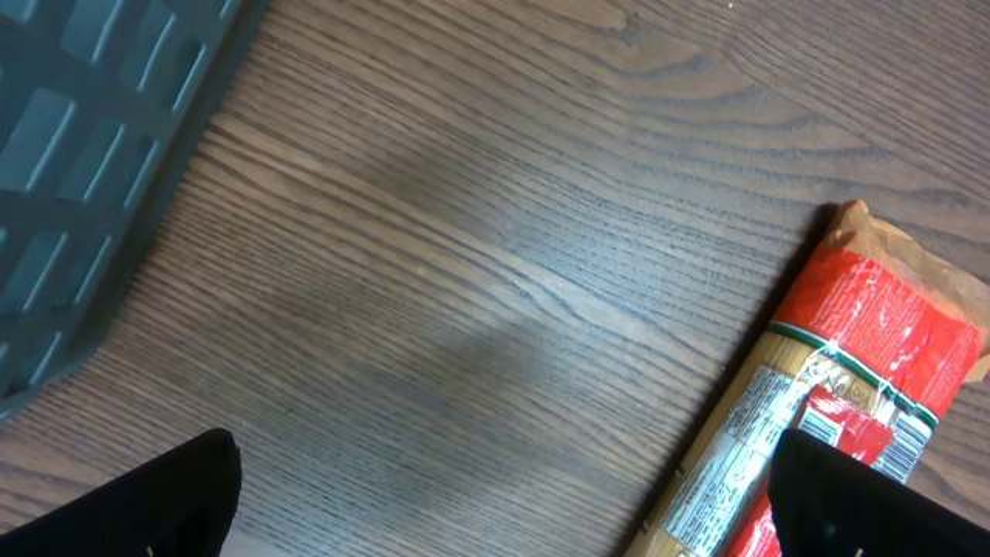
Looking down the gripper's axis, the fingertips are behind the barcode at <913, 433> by 8.7 cm.
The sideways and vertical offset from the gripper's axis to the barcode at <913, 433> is 17.4 cm right and 7.7 cm down.
